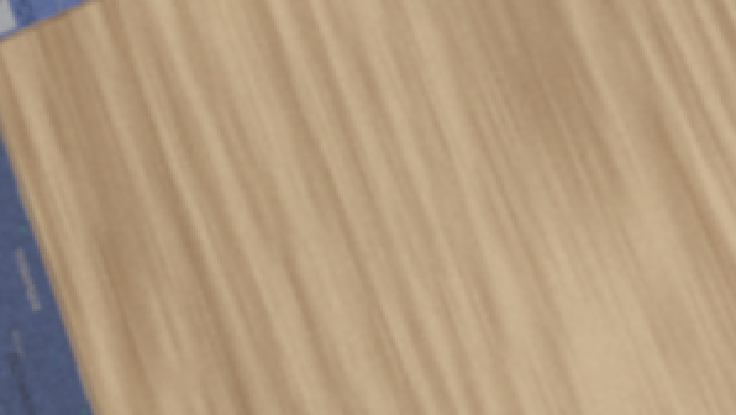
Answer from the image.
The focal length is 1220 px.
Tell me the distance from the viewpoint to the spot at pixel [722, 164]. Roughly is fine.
~17 centimeters
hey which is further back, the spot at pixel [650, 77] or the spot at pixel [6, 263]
the spot at pixel [6, 263]
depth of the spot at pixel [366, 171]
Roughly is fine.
~18 centimeters
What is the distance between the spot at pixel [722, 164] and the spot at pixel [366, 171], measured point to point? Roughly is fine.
~5 centimeters
